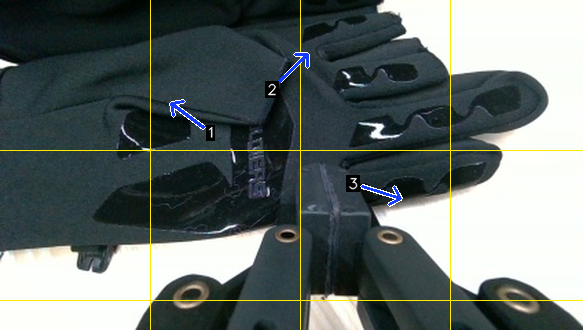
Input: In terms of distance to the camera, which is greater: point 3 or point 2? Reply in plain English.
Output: In terms of distance to the camera, between point 3 and point 2 the larger belongs to point 2.
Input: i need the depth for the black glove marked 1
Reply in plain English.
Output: Relative to the camera, the black glove marked 1 sits at a depth of 126 mm.
